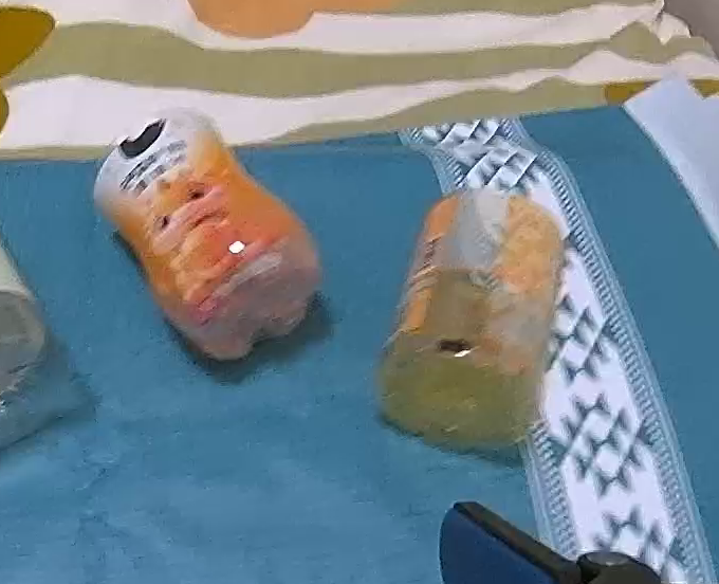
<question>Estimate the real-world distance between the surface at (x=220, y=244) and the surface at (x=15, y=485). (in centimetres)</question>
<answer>Around 11.3 cm.</answer>
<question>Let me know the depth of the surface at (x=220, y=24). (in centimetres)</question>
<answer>That's 67.2 cm.</answer>
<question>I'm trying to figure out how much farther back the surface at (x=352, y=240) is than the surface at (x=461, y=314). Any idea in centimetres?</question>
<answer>Depth difference is 8.3 cm.</answer>
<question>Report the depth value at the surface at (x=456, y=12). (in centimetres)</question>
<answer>It's 74.6 cm away.</answer>
